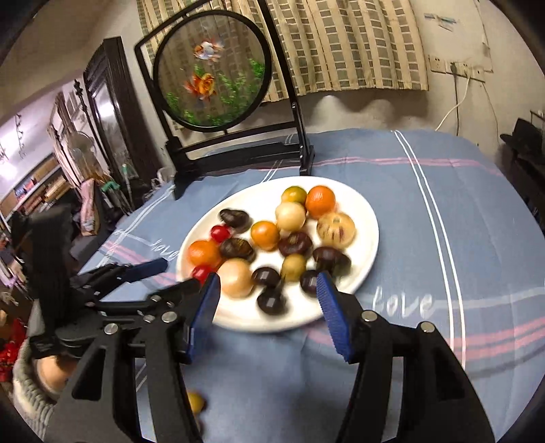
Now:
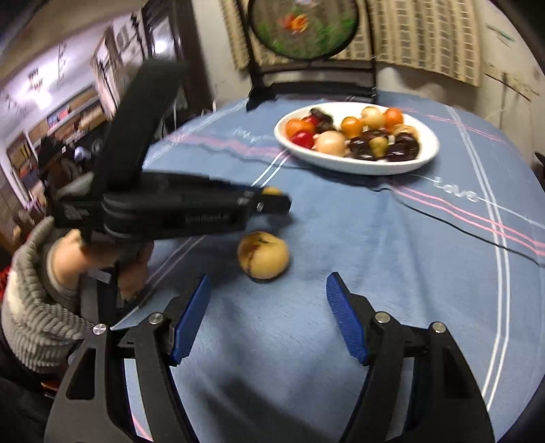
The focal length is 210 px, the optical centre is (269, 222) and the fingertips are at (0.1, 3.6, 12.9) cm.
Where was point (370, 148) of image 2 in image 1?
[281, 278]
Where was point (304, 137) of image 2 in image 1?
[203, 275]
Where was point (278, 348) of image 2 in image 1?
out of view
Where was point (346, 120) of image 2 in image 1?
[256, 227]
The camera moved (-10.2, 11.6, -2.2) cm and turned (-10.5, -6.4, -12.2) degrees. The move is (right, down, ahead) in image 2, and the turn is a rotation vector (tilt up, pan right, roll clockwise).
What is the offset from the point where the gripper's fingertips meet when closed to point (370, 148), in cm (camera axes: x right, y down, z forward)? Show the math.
Match in image 1: (281, 278)
Lens distortion: too large to triangulate
Depth: about 22.9 cm
Right of the camera: about 12.5 cm
Down from the camera: about -9.3 cm
From the fingertips = (right, down, depth) - fingertips = (12.5, -9.3, 22.9) - (0.1, 3.6, 12.9) = (12.4, -12.9, 10.0) cm
If I closed now, would that point be between the fingertips? no
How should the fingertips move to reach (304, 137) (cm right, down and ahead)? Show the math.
Match in image 1: (203, 275)
Lens distortion: too large to triangulate
Depth: about 25.7 cm
Right of the camera: about 4.6 cm
Down from the camera: about -11.2 cm
From the fingertips = (right, down, depth) - fingertips = (4.6, -11.2, 25.7) - (0.1, 3.6, 12.9) = (4.5, -14.8, 12.8) cm
If I closed now, would that point be between the fingertips? no
